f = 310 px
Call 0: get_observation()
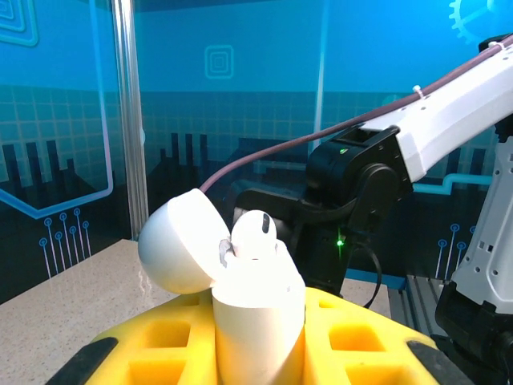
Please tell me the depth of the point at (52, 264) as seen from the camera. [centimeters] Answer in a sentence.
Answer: In camera coordinates, the point at (52, 264) has a depth of 68.1 cm.
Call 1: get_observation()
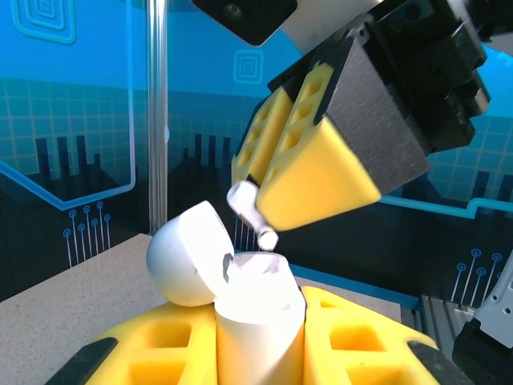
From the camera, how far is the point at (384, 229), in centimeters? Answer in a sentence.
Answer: In camera coordinates, the point at (384, 229) has a depth of 71.2 cm.
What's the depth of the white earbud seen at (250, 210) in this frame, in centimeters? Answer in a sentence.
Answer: The white earbud seen at (250, 210) appears at a camera distance of 11.4 cm.
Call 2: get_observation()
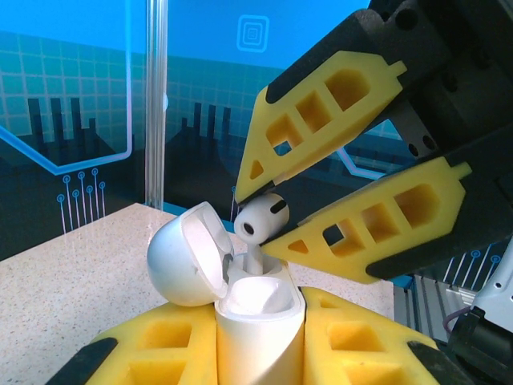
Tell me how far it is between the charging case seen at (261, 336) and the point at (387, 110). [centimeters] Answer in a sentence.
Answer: The charging case seen at (261, 336) and the point at (387, 110) are 8.1 cm apart.
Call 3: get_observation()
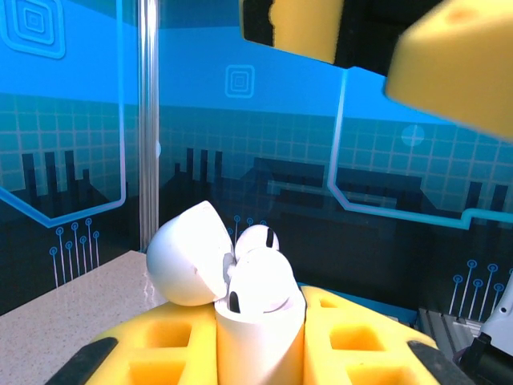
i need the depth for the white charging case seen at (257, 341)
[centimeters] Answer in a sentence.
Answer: The scene depth at the white charging case seen at (257, 341) is 6.5 cm.
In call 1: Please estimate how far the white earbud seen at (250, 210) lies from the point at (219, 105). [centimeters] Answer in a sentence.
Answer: The vector from the white earbud seen at (250, 210) to the point at (219, 105) has a length of 72.4 cm.
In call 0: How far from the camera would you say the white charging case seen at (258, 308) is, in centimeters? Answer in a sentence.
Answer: The z-distance from the camera to the white charging case seen at (258, 308) is 6.3 cm.
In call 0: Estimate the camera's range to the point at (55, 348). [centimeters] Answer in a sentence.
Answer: The range from the camera to the point at (55, 348) is 48.1 cm.
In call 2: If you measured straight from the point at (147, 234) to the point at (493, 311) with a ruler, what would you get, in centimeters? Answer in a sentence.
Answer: The vector from the point at (147, 234) to the point at (493, 311) has a length of 65.5 cm.
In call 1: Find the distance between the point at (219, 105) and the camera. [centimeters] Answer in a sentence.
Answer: The distance from the camera to the point at (219, 105) is 79.6 cm.
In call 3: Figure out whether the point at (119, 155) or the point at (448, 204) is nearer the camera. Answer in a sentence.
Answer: The point at (448, 204) and the point at (119, 155) differ in depth, and the closer of them is the point at (448, 204).
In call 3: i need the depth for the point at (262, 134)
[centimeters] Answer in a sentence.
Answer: From the look of it, the point at (262, 134) is 75.3 cm from the camera.
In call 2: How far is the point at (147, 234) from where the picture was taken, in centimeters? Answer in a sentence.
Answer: The distance from the camera to the point at (147, 234) is 73.7 cm.
